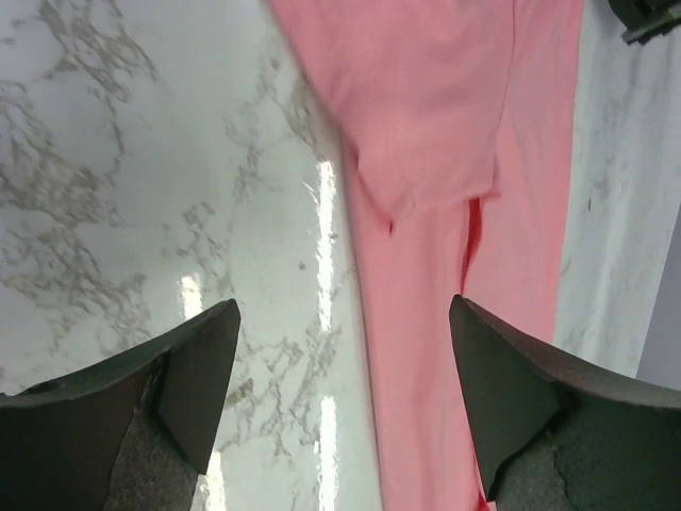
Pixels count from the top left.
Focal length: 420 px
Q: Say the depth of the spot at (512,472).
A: 9.4 centimeters.
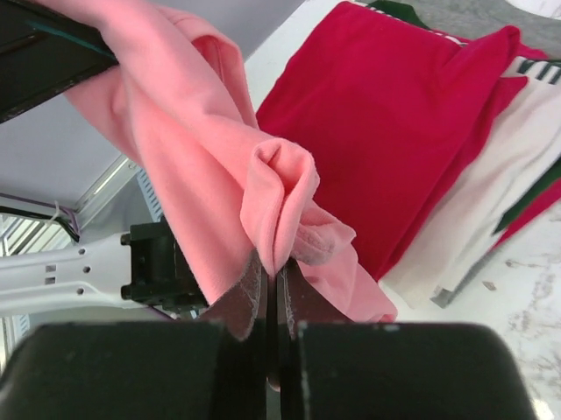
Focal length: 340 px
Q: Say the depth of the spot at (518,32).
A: 23.0 centimeters.
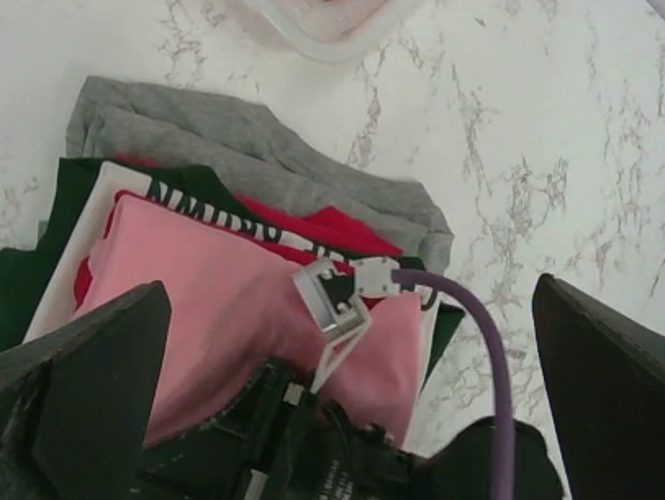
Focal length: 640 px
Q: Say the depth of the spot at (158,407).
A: 33.2 centimeters.
